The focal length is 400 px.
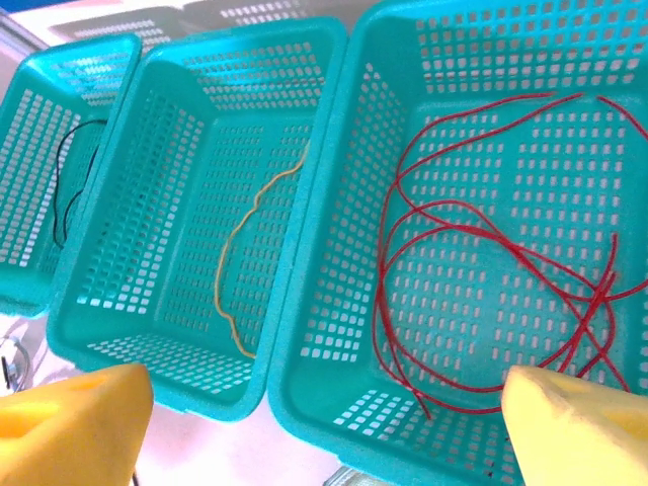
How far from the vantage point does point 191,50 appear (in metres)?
0.427

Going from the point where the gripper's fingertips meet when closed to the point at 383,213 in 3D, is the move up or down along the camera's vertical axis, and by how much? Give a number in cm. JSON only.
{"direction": "up", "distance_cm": 6.1}

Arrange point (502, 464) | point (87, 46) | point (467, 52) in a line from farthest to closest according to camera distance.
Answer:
point (87, 46)
point (467, 52)
point (502, 464)

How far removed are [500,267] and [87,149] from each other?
618 millimetres

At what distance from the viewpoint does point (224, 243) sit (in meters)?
0.460

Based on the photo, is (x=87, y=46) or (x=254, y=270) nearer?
(x=254, y=270)

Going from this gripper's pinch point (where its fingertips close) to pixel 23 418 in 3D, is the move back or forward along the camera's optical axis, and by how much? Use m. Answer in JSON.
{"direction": "back", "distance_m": 0.021}

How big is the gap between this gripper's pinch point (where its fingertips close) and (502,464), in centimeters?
19.8

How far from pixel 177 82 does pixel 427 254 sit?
35.0 cm

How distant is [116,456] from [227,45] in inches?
16.25

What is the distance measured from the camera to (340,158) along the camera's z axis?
1.037 feet

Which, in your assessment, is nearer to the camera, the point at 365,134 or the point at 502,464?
the point at 502,464

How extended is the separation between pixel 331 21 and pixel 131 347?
36.4cm

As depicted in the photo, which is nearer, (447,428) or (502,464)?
(502,464)

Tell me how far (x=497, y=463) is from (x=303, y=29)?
1.216 feet

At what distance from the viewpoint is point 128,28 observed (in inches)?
21.30

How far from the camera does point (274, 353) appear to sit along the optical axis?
11.14 inches

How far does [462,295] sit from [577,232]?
10.3cm

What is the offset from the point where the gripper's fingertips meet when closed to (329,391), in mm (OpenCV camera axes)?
(5, 81, 212)

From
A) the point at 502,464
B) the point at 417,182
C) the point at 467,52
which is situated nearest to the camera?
the point at 502,464

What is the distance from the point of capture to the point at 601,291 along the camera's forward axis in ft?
0.950

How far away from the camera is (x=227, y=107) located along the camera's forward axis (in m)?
0.498

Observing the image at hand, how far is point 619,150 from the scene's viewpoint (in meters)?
0.321

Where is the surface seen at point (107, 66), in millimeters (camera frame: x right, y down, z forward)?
(-289, -239, 532)

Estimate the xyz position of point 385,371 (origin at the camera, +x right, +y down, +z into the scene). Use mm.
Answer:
(55, 112, 348)

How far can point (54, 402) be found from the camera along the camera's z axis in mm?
72

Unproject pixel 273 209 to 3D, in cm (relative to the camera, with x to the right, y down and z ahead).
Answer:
(-5.3, -3.8, 44.4)
